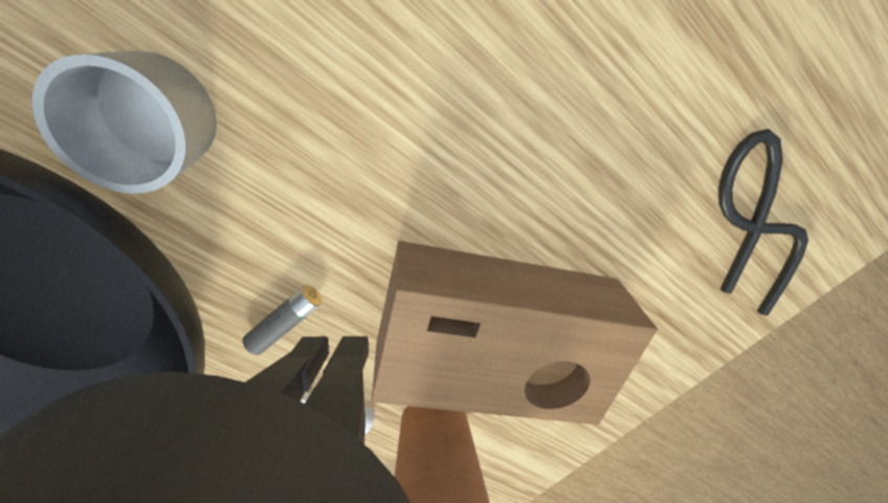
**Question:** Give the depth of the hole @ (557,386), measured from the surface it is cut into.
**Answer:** 0.017 m

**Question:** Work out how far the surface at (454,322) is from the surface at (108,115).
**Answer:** 0.175 m

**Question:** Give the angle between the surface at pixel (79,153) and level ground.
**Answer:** 89 degrees

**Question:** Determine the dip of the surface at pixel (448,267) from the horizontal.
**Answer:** 90 degrees

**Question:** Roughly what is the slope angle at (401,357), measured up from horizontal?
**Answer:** 0 degrees

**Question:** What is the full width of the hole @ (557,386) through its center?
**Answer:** 0.035 m

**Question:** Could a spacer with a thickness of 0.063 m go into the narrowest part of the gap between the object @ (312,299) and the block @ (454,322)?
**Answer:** no

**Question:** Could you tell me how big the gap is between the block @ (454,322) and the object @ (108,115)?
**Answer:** 0.096 m

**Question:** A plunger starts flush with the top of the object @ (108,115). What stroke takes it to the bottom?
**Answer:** 0.028 m

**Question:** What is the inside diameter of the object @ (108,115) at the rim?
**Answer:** 0.043 m

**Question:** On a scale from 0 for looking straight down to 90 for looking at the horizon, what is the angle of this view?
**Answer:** 30 degrees

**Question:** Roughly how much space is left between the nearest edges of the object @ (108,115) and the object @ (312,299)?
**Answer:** 0.078 m

